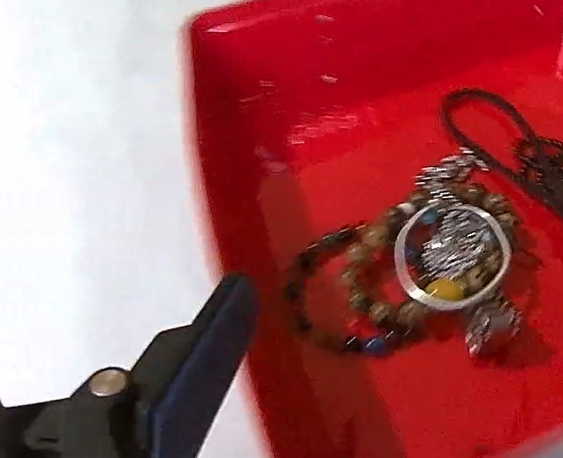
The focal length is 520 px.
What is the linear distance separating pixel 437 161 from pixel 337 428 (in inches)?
5.43

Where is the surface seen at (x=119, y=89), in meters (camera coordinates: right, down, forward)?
(-0.112, -0.085, 0.326)

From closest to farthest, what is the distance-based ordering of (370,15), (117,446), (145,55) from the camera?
(117,446) < (370,15) < (145,55)

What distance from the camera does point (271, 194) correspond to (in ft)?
0.85

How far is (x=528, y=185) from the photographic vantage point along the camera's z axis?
0.717ft

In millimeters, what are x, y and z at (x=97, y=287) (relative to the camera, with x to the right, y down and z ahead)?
(-94, 31, 249)

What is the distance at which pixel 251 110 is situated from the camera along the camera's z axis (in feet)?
0.94

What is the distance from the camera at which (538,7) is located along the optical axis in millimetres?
271

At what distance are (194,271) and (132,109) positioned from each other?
12.7 centimetres

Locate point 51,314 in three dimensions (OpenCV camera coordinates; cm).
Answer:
(-12.0, 4.7, 24.6)

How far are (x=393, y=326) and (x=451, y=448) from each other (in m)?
0.05

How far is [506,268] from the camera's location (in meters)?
0.19

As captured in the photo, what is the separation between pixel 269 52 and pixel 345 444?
0.20 meters

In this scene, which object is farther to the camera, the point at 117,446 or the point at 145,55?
the point at 145,55

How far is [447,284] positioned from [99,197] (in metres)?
0.19

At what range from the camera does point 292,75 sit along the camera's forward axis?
0.28 metres

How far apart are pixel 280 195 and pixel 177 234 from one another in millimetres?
55

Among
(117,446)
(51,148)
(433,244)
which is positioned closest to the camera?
(117,446)

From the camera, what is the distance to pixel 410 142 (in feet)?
0.84

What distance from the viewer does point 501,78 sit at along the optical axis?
0.27 metres

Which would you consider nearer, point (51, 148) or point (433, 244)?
point (433, 244)

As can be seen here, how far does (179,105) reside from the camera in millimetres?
305

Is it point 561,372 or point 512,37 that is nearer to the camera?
point 561,372
